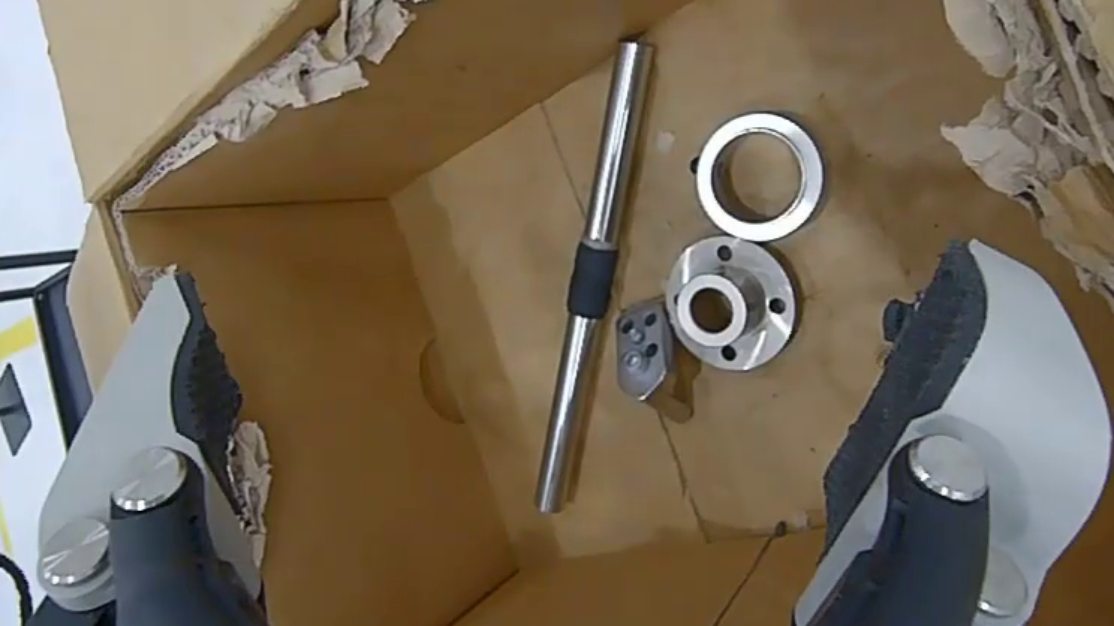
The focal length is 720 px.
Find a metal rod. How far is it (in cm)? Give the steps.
Pixel: (589, 297)
Edge pixels: (552, 513), (633, 39)
Apparent size = √((633 − 552)² + (513 − 39)²) = 481 px
Actual size ≈ 22.6 cm
Depth = focal length × actual size ÷ apparent size = 720 × 22.6 ÷ 481 = 33.8 cm
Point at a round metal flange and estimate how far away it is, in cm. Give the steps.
Pixel: (728, 291)
Edge pixels: (730, 238), (730, 370)
Apparent size = 370 − 238 = 132 px
Actual size ≈ 5.6 cm
Depth = focal length × actual size ÷ apparent size = 720 × 5.6 ÷ 132 = 30.5 cm
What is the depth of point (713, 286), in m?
0.28
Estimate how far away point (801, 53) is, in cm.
27.9
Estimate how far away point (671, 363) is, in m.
0.30
